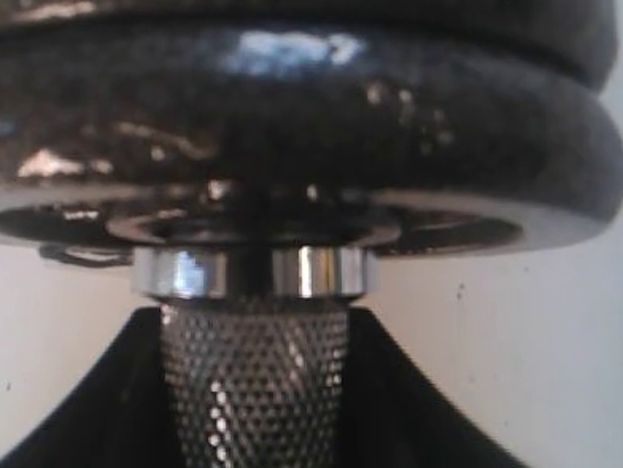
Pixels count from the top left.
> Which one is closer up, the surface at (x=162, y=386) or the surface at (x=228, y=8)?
surface at (x=228, y=8)
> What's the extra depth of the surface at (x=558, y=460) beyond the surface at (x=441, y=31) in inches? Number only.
3.8
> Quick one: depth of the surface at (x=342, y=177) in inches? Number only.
2.5
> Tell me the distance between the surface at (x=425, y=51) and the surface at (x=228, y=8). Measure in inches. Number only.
0.7
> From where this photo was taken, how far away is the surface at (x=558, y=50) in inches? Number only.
2.9
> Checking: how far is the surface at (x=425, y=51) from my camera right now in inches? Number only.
2.6
